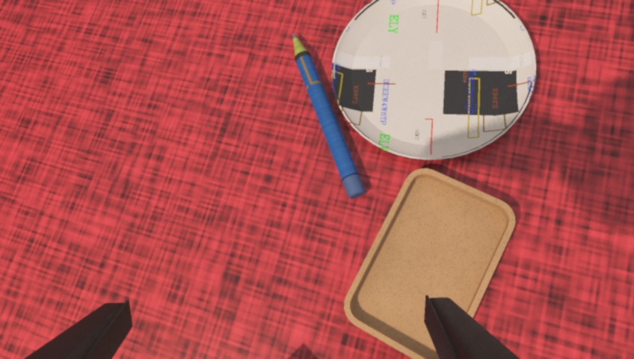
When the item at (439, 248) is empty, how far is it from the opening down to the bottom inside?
~0.009 m
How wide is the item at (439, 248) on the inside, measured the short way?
~0.064 m
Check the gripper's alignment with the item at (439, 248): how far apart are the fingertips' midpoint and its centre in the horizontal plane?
~0.059 m
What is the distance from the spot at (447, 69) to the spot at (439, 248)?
~0.127 m
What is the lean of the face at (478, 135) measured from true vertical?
~60 deg
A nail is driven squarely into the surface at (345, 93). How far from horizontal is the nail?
~58 deg
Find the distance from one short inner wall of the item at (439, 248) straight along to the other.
~0.103 m
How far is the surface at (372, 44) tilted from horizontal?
~0 deg
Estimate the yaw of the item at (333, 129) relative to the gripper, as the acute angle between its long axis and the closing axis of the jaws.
~71 deg
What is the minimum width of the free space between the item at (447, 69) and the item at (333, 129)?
~0.006 m
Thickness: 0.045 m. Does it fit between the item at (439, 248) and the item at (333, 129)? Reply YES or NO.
NO
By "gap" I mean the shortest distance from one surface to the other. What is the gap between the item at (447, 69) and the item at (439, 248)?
~0.006 m
